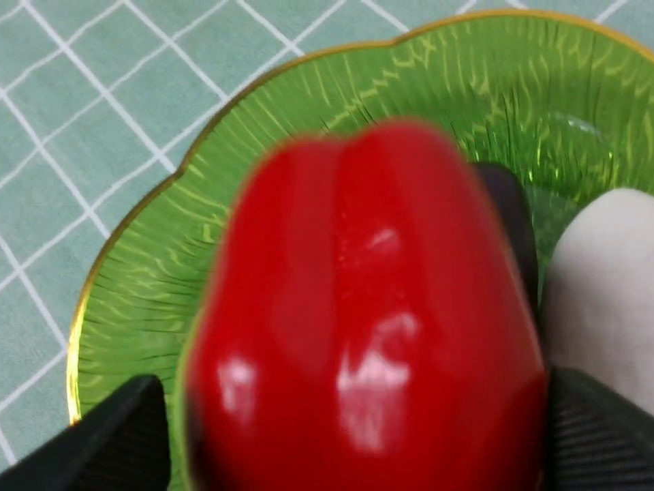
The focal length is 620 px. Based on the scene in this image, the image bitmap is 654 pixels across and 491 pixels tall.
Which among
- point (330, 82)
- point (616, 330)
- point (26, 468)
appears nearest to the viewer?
point (26, 468)

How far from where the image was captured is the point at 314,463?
91mm

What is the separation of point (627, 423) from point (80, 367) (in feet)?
0.60

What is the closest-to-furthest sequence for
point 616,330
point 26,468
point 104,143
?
point 26,468
point 616,330
point 104,143

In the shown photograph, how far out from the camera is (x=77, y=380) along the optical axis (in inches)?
8.54

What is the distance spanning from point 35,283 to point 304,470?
246mm

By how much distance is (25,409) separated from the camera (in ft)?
0.89

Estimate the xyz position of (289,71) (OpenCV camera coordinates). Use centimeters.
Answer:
(-1.5, -6.9, 24.7)

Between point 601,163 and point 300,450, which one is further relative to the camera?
point 601,163

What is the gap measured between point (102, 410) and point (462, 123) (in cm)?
18.2

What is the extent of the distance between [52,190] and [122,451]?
0.25 meters

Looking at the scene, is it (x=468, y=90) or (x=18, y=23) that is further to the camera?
(x=18, y=23)

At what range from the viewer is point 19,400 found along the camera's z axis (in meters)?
0.27

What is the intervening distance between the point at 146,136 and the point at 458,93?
0.16 m

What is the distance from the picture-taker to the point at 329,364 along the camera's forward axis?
93 mm

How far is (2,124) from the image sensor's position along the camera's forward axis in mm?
346

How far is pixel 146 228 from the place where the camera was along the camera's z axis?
23.8cm

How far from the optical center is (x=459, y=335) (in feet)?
0.30

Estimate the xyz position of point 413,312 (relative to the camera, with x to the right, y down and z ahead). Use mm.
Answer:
(13, 10, 92)

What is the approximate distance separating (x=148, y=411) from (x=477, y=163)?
15.3cm

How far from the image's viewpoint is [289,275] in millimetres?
101

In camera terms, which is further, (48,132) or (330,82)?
(48,132)

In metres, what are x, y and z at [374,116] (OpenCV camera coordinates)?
(0.019, -0.051, 0.243)
